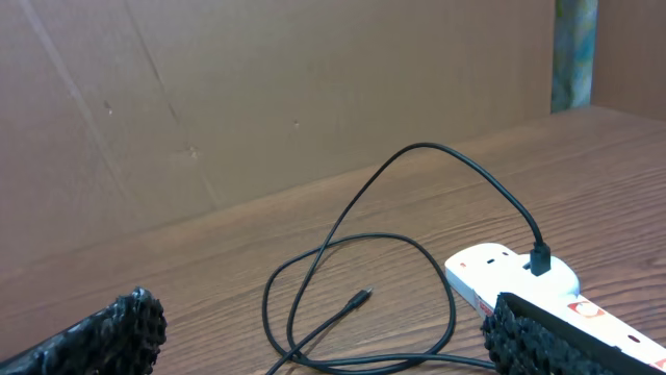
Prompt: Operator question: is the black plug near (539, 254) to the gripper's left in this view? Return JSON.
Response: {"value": false}

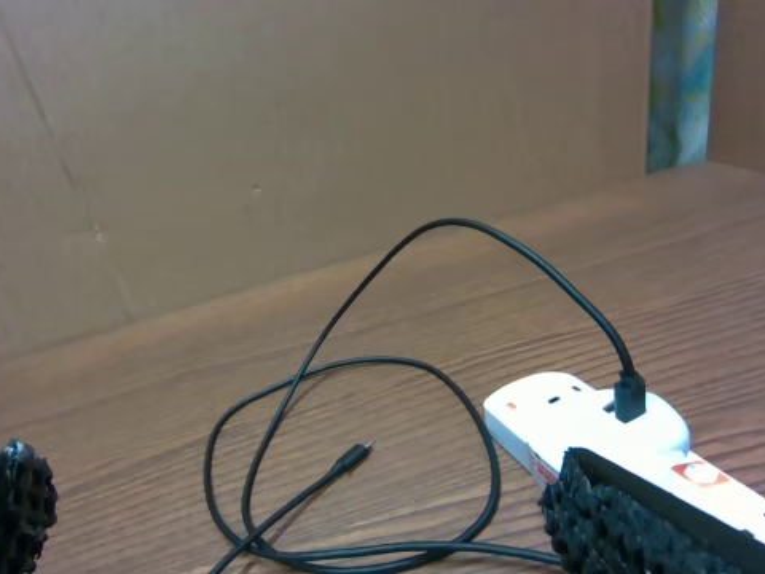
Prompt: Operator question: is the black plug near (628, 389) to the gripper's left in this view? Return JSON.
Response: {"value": false}

